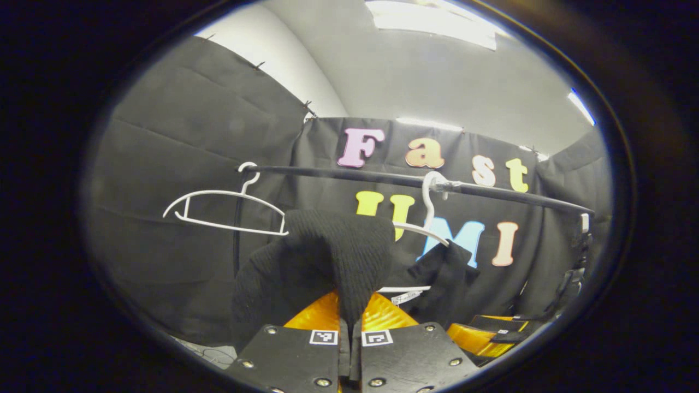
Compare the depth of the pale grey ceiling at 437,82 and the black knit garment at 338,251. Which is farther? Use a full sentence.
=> Of the pale grey ceiling at 437,82 and the black knit garment at 338,251, the one with the larger depth is the pale grey ceiling.
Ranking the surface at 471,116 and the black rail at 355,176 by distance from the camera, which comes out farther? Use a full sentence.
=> Of the surface at 471,116 and the black rail at 355,176, the one sitting further away is the surface at 471,116.
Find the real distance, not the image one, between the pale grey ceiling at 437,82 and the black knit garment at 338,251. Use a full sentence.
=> The black knit garment at 338,251 lies at a distance from the pale grey ceiling at 437,82 of about 94.7 inches.
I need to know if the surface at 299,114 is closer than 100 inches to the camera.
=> yep
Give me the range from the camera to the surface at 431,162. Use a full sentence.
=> The distance between the lens and the surface at 431,162 is 37.6 inches.
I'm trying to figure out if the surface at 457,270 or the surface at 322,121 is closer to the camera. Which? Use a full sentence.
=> Between the surface at 457,270 and the surface at 322,121, the lens is nearest to the surface at 457,270.
